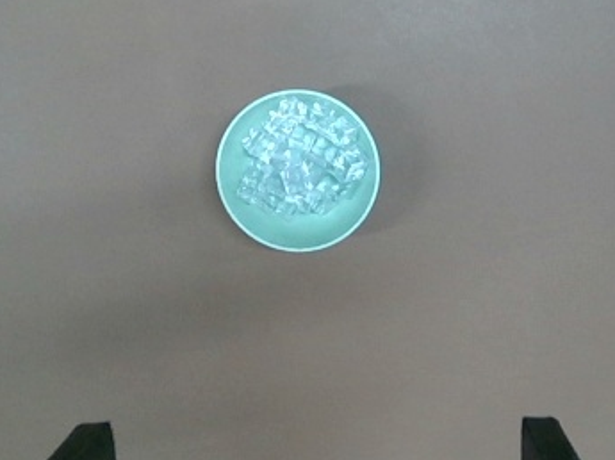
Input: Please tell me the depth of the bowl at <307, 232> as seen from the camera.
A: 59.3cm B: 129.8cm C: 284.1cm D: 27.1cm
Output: A
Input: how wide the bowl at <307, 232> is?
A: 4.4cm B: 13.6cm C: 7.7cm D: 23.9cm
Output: B
